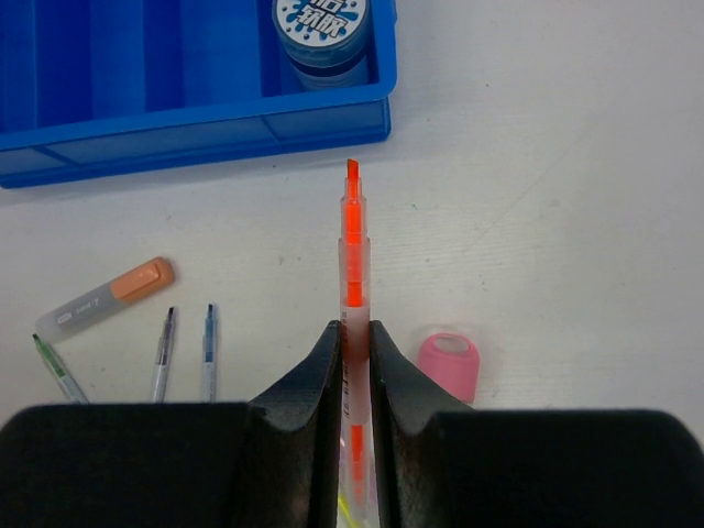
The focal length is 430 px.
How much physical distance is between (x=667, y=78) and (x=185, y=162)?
379mm

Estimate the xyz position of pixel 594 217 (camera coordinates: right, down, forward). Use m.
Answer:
(0.175, -0.040, 0.321)

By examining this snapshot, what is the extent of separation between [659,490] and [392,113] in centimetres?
34.2

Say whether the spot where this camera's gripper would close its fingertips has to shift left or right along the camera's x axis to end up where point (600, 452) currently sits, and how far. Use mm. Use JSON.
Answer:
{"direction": "right", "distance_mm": 19}

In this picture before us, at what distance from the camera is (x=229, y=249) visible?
0.344 meters

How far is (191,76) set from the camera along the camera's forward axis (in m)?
0.356

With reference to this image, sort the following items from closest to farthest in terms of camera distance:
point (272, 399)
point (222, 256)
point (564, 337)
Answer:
point (272, 399) → point (564, 337) → point (222, 256)

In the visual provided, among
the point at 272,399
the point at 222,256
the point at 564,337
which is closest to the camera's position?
the point at 272,399

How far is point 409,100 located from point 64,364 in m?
0.352

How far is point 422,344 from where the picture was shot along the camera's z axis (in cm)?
30.5

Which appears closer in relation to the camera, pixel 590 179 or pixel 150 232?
pixel 590 179

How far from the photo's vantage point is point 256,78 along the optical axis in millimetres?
349

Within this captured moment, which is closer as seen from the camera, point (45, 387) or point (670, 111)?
point (670, 111)

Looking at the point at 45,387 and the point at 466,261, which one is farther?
the point at 45,387

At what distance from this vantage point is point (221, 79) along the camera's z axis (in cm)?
35.3

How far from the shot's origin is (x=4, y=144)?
28.0 cm

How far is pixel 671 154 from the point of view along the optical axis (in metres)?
0.320

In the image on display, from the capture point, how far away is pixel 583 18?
0.335m

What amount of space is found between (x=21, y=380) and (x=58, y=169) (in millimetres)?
175

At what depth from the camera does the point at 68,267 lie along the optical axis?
356 millimetres

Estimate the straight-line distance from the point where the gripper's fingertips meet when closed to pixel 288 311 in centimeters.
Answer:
19.5

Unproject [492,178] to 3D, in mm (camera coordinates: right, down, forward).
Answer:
(100, -70, 330)

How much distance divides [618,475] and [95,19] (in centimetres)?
48.0

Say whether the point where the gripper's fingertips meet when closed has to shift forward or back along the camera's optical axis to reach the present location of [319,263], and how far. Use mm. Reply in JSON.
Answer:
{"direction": "forward", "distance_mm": 187}

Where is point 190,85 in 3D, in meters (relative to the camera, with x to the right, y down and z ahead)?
(-0.141, -0.153, 0.355)

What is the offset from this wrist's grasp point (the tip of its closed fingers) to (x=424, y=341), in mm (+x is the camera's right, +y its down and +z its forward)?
(46, 32, 158)

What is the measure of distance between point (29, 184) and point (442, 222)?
0.345 meters
